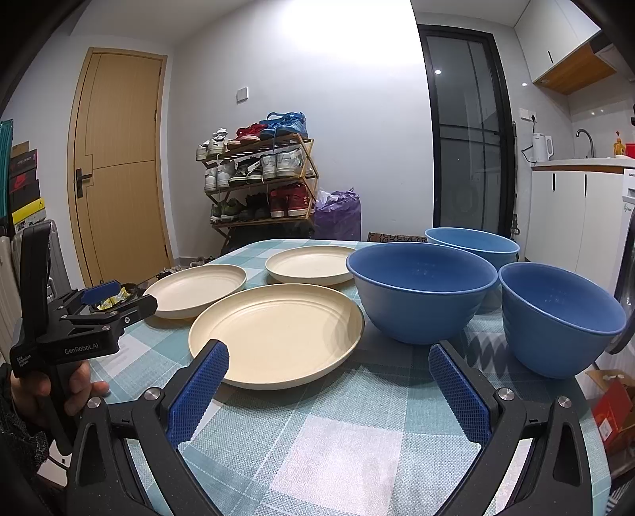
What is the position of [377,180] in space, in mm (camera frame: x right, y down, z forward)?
(266, -515, 1254)

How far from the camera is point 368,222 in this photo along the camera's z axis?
1359 mm

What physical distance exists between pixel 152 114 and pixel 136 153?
0.416 metres

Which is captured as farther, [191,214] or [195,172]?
[191,214]

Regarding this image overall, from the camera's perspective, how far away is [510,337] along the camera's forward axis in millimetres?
185

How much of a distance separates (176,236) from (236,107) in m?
1.313

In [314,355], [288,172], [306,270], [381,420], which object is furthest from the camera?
[288,172]

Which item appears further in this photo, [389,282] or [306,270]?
[306,270]

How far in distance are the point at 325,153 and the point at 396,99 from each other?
1.731 ft

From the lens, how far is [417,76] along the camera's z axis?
0.941 meters

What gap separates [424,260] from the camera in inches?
12.44

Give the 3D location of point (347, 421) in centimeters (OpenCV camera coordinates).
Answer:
(1.3, 11.1, 16.0)

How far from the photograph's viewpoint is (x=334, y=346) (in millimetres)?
237

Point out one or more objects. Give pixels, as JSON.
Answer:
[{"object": "tan wooden door", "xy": [119, 159]}]

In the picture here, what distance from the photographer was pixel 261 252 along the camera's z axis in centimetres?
62.1

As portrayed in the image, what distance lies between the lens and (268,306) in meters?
0.323

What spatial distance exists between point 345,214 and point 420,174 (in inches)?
19.28

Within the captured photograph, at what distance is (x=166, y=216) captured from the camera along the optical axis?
1836mm
